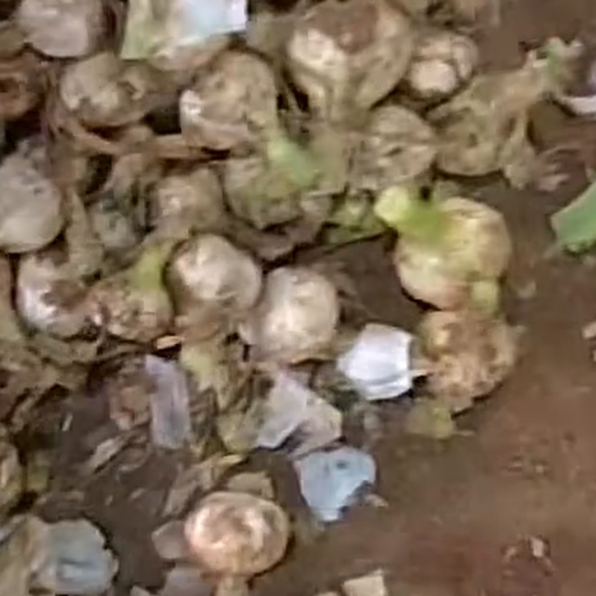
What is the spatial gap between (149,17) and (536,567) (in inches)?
14.85

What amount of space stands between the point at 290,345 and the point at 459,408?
117mm

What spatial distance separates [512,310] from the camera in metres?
0.59

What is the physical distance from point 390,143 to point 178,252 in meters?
0.14

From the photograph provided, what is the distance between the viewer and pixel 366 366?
536 millimetres

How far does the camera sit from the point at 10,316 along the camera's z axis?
49.6cm

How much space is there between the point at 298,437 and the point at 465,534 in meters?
0.12

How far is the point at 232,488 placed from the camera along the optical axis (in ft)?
1.73

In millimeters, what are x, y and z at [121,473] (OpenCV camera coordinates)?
(-100, 99, 522)

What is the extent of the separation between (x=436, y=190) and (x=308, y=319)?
13.6cm

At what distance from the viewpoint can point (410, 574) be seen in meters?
0.55

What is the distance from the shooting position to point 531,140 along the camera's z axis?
0.62 meters

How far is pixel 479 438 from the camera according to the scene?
57.1 centimetres

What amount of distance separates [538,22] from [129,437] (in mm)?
373

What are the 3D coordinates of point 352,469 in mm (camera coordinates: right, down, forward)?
(29, 98, 551)

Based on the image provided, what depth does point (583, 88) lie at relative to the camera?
62.5cm

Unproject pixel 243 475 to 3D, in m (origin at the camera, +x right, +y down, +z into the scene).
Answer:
(-0.032, 0.100, 0.532)

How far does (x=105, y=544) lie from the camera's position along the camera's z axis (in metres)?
0.50
